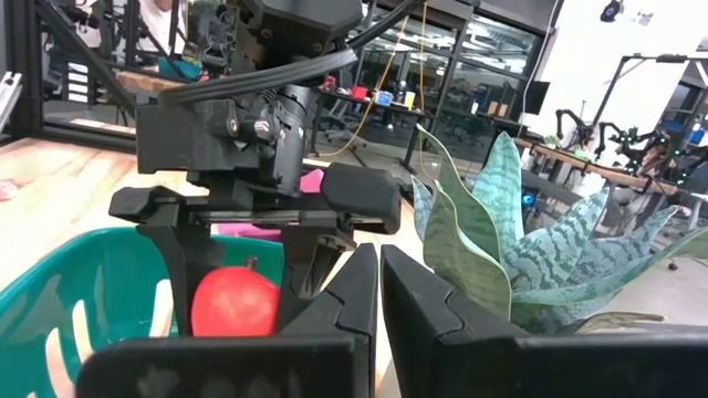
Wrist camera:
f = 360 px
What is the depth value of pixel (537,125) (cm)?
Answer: 385.3 cm
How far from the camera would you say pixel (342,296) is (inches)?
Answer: 2.8 in
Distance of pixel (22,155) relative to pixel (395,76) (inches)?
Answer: 164.8 in
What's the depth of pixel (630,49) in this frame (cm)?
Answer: 391.5 cm
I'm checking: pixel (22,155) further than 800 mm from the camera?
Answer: no
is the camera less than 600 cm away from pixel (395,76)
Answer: yes
